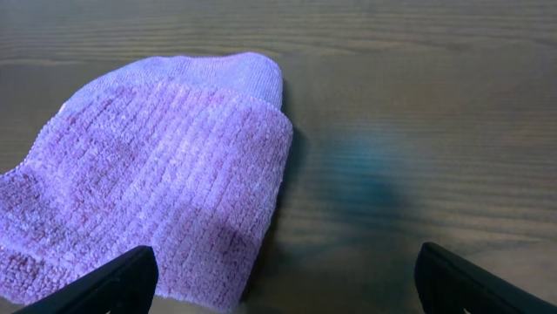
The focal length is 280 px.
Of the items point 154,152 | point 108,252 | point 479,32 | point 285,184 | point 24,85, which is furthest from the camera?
point 24,85

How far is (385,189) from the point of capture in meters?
0.198

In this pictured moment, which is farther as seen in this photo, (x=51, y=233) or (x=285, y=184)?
(x=285, y=184)

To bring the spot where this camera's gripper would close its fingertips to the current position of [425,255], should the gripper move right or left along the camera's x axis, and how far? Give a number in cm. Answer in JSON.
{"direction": "right", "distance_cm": 4.4}

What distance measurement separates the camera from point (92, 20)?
0.354 m

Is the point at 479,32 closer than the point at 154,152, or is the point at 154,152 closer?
the point at 154,152

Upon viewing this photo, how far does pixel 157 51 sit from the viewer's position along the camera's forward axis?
0.305 meters

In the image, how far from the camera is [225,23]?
32.1 cm

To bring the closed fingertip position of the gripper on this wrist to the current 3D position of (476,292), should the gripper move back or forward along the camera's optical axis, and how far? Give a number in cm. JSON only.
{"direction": "back", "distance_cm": 3.3}

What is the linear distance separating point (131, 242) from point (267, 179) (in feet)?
0.256

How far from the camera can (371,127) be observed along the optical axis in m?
0.227

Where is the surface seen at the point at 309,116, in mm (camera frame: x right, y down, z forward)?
(24, -35, 239)

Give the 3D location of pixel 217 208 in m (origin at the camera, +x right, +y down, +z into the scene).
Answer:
(-0.034, 0.027, 0.153)

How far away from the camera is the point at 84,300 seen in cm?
6.7

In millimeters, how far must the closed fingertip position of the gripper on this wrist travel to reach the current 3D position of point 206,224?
68

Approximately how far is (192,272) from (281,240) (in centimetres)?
6.2

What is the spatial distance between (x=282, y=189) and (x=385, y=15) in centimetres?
23.2

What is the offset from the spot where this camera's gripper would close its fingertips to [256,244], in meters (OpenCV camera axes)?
(-0.013, 0.016, 0.066)

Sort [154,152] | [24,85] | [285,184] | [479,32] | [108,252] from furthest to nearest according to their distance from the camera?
[24,85] > [479,32] > [285,184] > [154,152] > [108,252]

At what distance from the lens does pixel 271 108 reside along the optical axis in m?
0.166

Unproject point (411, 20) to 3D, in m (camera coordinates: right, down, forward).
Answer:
(0.137, -0.145, 0.295)

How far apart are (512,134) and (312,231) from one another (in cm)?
17.1

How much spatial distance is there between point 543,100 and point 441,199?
13.2cm

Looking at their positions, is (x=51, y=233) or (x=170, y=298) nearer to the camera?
(x=51, y=233)

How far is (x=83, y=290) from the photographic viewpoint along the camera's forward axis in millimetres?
68

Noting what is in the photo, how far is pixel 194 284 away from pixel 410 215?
140 millimetres

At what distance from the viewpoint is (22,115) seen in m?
0.271
